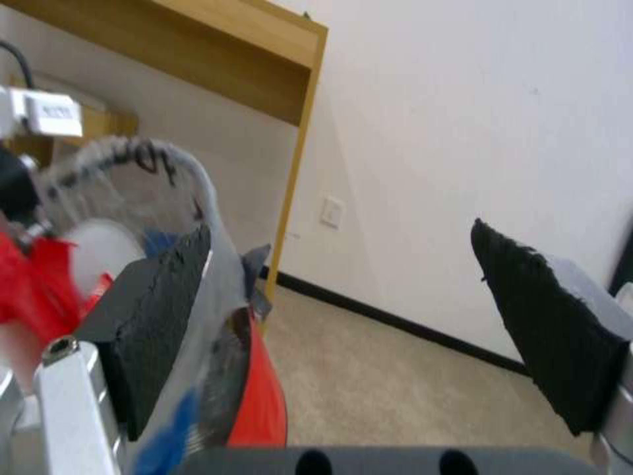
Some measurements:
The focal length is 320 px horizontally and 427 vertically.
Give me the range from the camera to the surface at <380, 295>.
148.0cm.
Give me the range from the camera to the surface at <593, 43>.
135.0cm.
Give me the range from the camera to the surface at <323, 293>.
147.1cm.
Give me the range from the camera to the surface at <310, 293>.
146.6cm.
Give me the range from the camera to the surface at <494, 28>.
133.2cm.
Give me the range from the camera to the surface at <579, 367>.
7.9cm.
